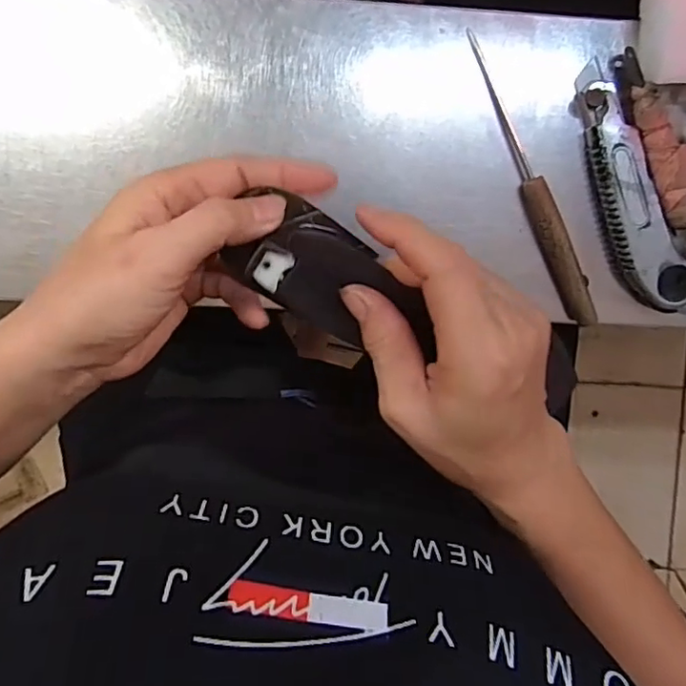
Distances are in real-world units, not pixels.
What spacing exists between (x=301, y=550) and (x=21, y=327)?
0.138 meters

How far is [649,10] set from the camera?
32.9 cm

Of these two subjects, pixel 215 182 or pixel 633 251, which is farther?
pixel 633 251

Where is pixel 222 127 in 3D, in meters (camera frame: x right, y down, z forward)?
(-0.076, -0.138, 0.357)

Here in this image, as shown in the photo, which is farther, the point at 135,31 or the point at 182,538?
the point at 135,31

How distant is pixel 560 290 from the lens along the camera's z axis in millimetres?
379

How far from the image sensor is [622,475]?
1.281 m

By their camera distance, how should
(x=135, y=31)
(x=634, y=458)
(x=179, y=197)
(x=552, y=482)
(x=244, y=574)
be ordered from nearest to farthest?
(x=244, y=574) < (x=179, y=197) < (x=552, y=482) < (x=135, y=31) < (x=634, y=458)

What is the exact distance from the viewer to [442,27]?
34.2cm

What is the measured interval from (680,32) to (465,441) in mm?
278

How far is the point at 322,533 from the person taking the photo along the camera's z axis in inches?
9.26

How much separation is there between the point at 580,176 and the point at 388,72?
0.470ft

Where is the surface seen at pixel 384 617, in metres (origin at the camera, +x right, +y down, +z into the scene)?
(0.015, 0.093, 0.216)

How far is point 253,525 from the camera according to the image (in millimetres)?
230

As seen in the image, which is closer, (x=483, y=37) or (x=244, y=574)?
(x=244, y=574)

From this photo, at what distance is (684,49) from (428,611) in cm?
33.4

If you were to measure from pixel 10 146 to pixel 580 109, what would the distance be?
36.0 centimetres

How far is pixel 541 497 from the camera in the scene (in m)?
0.277

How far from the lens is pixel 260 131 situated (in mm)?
356

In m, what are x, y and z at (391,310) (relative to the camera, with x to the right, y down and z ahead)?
(0.022, -0.016, 0.259)

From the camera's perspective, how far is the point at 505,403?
9.32 inches

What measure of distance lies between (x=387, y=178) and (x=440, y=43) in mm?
91

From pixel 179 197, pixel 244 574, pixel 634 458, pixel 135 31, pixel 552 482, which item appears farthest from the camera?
pixel 634 458
